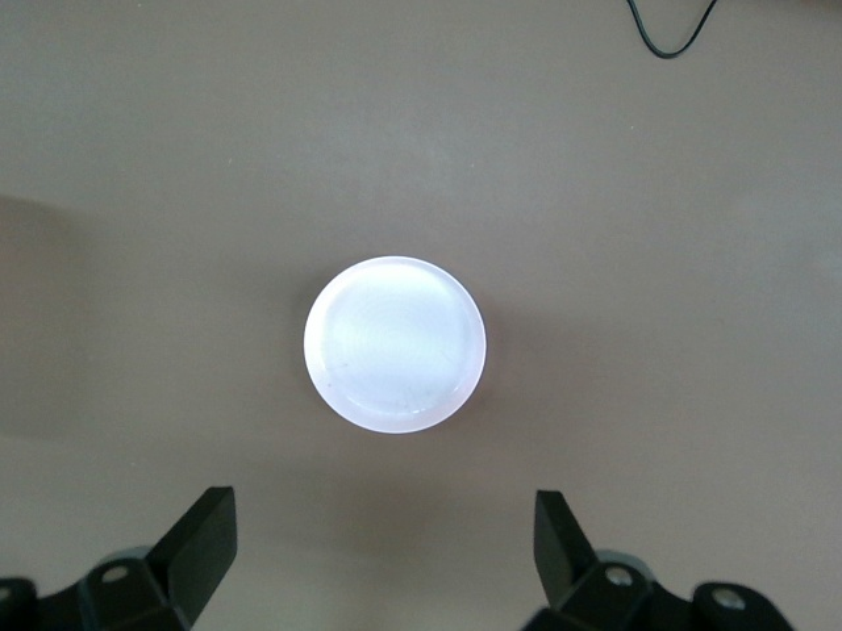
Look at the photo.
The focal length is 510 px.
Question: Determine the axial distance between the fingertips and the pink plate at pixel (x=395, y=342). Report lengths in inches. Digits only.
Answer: 14.5

